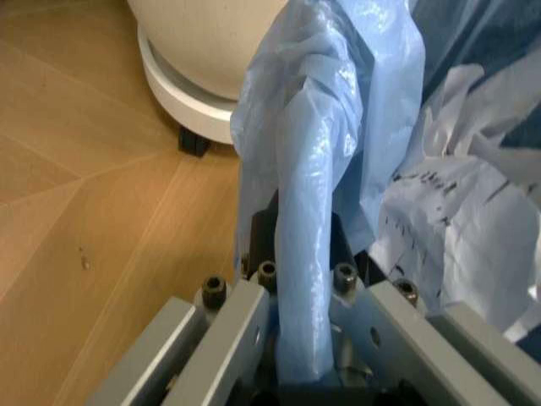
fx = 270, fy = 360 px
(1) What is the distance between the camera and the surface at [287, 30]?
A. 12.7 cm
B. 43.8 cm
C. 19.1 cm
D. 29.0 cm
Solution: A
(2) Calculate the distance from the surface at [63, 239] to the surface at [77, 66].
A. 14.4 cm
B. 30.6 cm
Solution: B
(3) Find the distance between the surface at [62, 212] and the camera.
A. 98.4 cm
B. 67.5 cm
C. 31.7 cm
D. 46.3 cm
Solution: D
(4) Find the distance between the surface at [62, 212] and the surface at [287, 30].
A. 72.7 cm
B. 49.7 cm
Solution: B
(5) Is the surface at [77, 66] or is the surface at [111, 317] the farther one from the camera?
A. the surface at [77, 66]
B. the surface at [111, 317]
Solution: A
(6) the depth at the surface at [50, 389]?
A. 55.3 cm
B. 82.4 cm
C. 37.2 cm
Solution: C
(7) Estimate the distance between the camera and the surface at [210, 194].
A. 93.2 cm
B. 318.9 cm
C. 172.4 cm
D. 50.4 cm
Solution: D
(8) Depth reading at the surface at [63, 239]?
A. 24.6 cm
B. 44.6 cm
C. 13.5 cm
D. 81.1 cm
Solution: B
